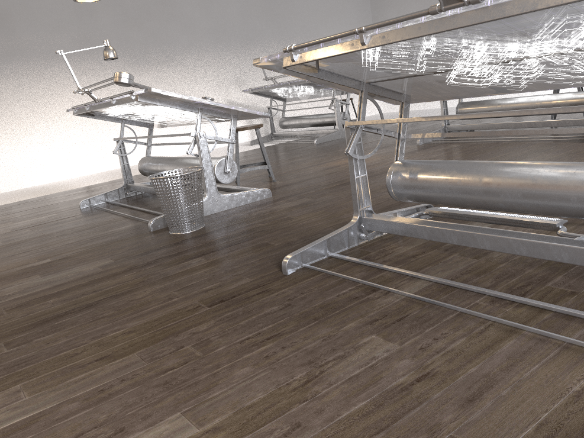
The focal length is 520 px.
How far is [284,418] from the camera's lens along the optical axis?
49.9 inches

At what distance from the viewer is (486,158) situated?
164 inches

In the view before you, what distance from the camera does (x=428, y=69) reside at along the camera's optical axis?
6.54 ft

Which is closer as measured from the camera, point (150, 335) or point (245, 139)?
point (150, 335)

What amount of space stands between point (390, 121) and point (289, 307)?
0.85 meters

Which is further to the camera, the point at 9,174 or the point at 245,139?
the point at 245,139

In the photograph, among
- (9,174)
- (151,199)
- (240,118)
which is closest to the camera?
(240,118)

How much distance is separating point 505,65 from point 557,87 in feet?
1.25

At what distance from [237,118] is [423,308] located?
2.61 m

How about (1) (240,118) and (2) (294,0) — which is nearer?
(1) (240,118)

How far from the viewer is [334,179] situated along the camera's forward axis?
431 centimetres

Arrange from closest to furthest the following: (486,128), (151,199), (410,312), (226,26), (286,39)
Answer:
1. (410,312)
2. (151,199)
3. (486,128)
4. (226,26)
5. (286,39)

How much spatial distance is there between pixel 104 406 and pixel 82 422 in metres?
0.07

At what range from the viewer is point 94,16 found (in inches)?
308

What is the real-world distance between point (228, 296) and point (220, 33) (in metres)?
7.93

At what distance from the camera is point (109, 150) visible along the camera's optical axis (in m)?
8.18

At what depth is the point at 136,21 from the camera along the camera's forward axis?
8.21 metres

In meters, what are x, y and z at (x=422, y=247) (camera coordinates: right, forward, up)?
(0.57, 2.31, -0.13)

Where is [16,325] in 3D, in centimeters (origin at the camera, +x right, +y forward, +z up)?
(-112, 215, -43)

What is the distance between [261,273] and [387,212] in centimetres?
70

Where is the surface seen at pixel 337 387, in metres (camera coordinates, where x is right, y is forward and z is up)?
(0.12, 1.36, -0.43)

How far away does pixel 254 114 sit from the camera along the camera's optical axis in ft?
12.1

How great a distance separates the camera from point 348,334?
5.35ft
